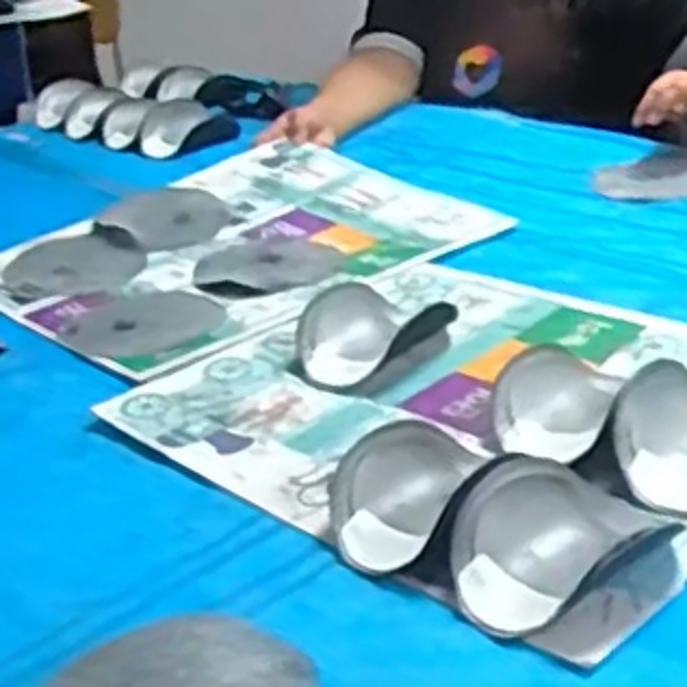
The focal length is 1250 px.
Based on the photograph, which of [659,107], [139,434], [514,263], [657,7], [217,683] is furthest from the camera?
[657,7]

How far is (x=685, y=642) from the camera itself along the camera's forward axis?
674 millimetres

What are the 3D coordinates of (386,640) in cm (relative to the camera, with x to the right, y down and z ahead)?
(2.4, 16.7, 71.0)

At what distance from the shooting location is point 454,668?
0.675 metres

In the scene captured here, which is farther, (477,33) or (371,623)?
(477,33)

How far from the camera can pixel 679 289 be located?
1.108 metres

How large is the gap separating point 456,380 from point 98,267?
48.9cm

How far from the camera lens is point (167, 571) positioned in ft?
2.608

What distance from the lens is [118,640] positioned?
729mm

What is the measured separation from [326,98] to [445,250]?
21.53 inches

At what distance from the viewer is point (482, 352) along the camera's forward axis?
1.021 metres

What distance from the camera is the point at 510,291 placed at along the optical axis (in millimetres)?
1104

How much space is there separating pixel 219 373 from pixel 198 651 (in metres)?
0.353

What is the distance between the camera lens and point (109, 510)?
0.872 m

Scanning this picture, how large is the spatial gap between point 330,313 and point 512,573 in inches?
14.88

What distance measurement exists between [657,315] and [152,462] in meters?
0.428

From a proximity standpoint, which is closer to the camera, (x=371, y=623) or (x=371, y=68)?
(x=371, y=623)

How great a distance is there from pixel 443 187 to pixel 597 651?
0.837m

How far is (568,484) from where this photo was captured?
2.519 ft

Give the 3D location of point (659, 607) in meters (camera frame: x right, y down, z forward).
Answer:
(0.175, 0.146, 0.700)

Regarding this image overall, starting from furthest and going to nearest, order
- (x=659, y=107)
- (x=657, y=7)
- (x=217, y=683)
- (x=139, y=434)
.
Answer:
(x=657, y=7) → (x=659, y=107) → (x=139, y=434) → (x=217, y=683)

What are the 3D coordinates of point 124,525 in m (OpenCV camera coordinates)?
(-0.148, 0.123, 0.849)

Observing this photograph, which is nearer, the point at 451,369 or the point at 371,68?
the point at 451,369
